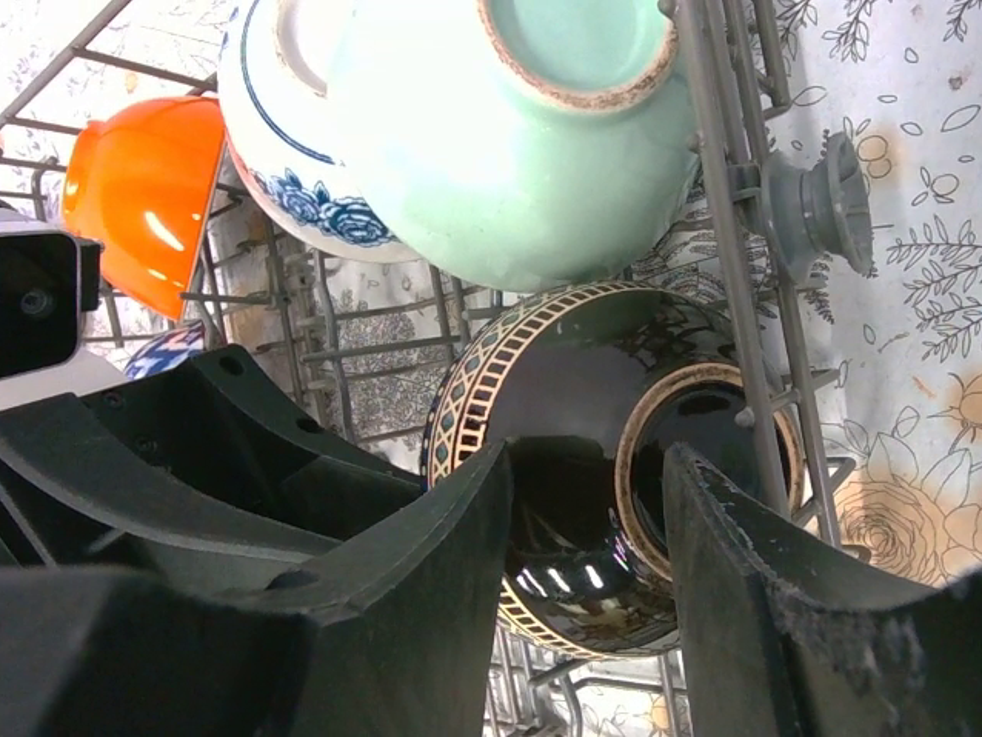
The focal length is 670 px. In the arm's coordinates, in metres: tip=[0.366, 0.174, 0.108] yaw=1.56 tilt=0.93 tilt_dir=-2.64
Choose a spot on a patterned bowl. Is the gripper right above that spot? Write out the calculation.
Patterned bowl: pixel (594, 376)
Where the gripper would land: (613, 447)
Error right in the picture ≈ -0.008 m
Error up in the picture ≈ 0.017 m
Picture right, in the arm's axes = (cos(yaw), sin(yaw)) = (cos(1.56), sin(1.56)) = (0.011, 1.000)
Picture up, in the arm's axes = (-sin(yaw), cos(yaw)) = (-1.000, 0.011)
Move = error right · picture right + error up · picture up = -0.008 · (0.011, 1.000) + 0.017 · (-1.000, 0.011) = (-0.017, -0.008) m
New position = tip + move = (0.366, 0.174) + (-0.017, -0.008) = (0.349, 0.166) m
Distance to move = √((-0.017)² + (-0.008)²) = 0.019 m
Lined up (within 0.02 m)? 0.019 < 0.02, so yes
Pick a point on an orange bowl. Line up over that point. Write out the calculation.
Orange bowl: pixel (145, 156)
Where the gripper would land: (613, 447)
Error right in the picture ≈ -0.249 m
Error up in the picture ≈ 0.102 m
Picture right, in the arm's axes = (cos(yaw), sin(yaw)) = (cos(1.56), sin(1.56)) = (0.011, 1.000)
Picture up, in the arm's axes = (-sin(yaw), cos(yaw)) = (-1.000, 0.011)
Move = error right · picture right + error up · picture up = -0.249 · (0.011, 1.000) + 0.102 · (-1.000, 0.011) = (-0.105, -0.248) m
New position = tip + move = (0.366, 0.174) + (-0.105, -0.248) = (0.261, -0.074) m
Distance to move = √((-0.105)² + (-0.248)²) = 0.269 m
Lined up to begin with (within 0.02 m)? 0.269 ≥ 0.02, so no
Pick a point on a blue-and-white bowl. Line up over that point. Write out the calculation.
Blue-and-white bowl: pixel (282, 33)
Where the gripper would land: (613, 447)
Error right in the picture ≈ -0.113 m
Error up in the picture ≈ 0.118 m
Picture right, in the arm's axes = (cos(yaw), sin(yaw)) = (cos(1.56), sin(1.56)) = (0.011, 1.000)
Picture up, in the arm's axes = (-sin(yaw), cos(yaw)) = (-1.000, 0.011)
Move = error right · picture right + error up · picture up = -0.113 · (0.011, 1.000) + 0.118 · (-1.000, 0.011) = (-0.119, -0.112) m
New position = tip + move = (0.366, 0.174) + (-0.119, -0.112) = (0.247, 0.062) m
Distance to move = √((-0.119)² + (-0.112)²) = 0.163 m
Lined up to begin with (within 0.02 m)? 0.163 ≥ 0.02, so no
